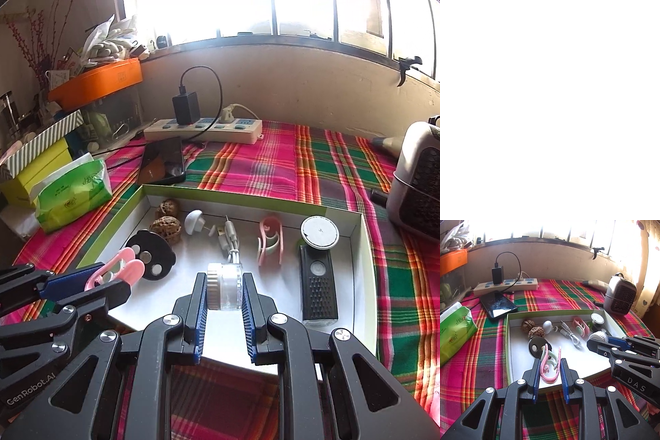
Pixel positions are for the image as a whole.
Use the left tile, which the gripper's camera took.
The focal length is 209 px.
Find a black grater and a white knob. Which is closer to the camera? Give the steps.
Black grater: pixel (318, 287), depth ~ 13.4 cm
White knob: pixel (194, 220), depth ~ 19.4 cm
Depths: 13.4 < 19.4
Answer: black grater
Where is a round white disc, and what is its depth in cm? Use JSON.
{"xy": [320, 233], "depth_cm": 15.7}
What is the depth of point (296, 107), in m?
0.411
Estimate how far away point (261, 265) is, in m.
0.179
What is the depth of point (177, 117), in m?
0.379
